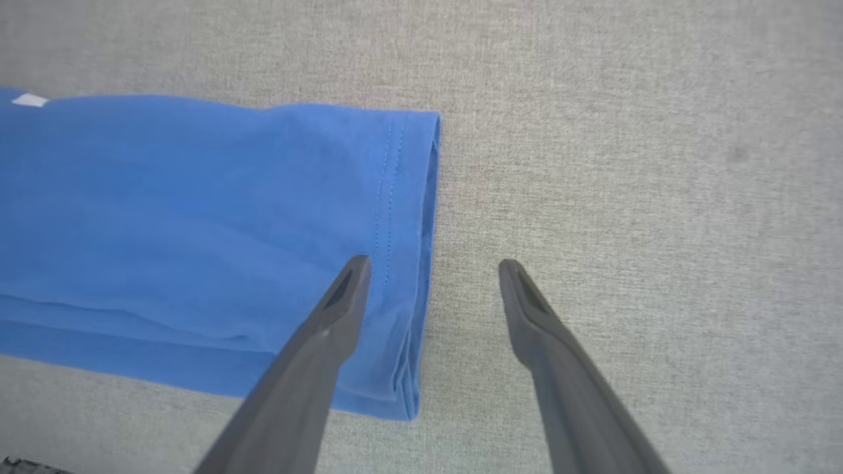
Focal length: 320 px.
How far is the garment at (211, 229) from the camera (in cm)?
14.7
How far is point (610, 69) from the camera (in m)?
0.135
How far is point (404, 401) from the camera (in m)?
0.133
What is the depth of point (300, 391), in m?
0.065
